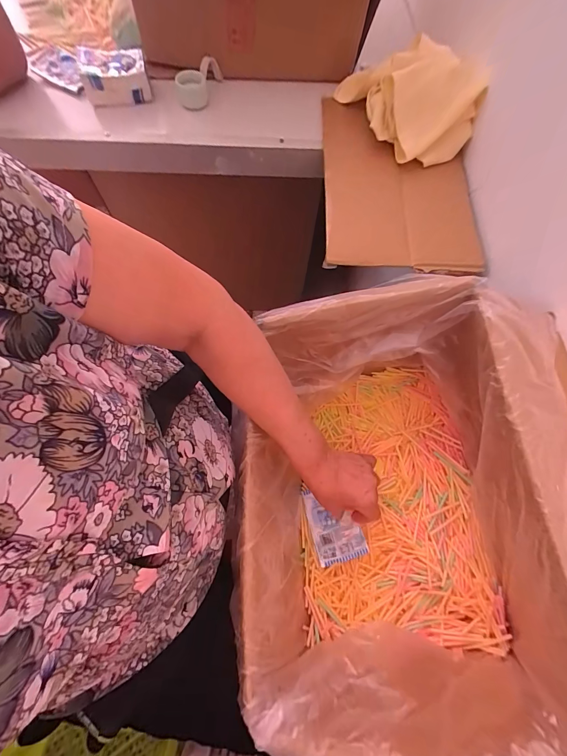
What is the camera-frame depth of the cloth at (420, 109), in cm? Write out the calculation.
Edges: (359, 71), (450, 160)
True size parallel to the image plane ≈ 20.2 cm
Size in the image = sqrt((450 - 359)^2 + (160 - 71)^2) = 127 px
Focal length ≈ 310 px
Distance = focal length * true size / size in the image = 310 * 20.2 / 127 = 49.3 cm
